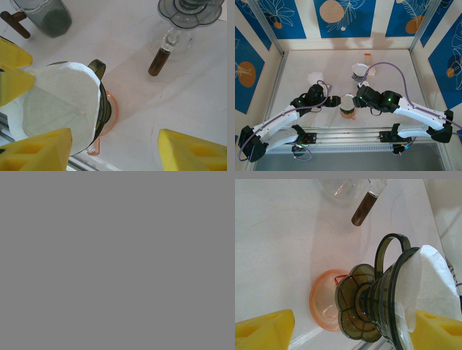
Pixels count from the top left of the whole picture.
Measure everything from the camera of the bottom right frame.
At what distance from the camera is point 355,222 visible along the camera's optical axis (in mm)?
259

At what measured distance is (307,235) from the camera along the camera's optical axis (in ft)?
0.787

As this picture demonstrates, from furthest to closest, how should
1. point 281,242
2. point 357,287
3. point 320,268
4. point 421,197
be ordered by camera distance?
1. point 421,197
2. point 320,268
3. point 281,242
4. point 357,287

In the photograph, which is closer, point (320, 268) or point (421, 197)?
point (320, 268)

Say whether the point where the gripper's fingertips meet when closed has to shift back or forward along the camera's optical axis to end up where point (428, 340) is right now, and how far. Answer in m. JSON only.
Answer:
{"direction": "back", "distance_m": 0.023}

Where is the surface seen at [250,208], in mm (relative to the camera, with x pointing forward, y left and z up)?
(195, 138, 79)

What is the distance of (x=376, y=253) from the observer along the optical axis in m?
0.154

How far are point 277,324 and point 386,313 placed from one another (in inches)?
2.69

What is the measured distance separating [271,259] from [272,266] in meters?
0.011

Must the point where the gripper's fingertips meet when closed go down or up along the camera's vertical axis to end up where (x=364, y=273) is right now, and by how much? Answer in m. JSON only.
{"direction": "up", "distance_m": 0.023}

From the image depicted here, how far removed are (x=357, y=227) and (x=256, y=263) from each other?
206 millimetres

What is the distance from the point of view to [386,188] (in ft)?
1.325

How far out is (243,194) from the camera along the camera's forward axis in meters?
0.192

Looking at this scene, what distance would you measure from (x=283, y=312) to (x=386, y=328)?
0.069 metres

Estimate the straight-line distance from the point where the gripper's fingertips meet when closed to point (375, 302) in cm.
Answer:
3.4

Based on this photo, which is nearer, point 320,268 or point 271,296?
point 271,296

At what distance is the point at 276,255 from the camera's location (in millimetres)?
206

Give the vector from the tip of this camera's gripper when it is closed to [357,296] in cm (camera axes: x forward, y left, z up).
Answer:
(7.1, -0.9, -0.3)

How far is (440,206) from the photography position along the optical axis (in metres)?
0.599

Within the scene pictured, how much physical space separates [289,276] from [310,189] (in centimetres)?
16.5

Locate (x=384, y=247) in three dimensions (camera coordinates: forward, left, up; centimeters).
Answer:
(14.8, -3.8, 1.8)

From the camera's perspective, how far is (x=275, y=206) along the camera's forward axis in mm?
214

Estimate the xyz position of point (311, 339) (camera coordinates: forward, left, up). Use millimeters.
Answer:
(217, 59, -118)

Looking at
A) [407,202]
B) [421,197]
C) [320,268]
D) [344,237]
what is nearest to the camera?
[320,268]

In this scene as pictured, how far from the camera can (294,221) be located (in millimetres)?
229

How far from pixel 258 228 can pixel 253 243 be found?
23mm

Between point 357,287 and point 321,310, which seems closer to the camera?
point 357,287
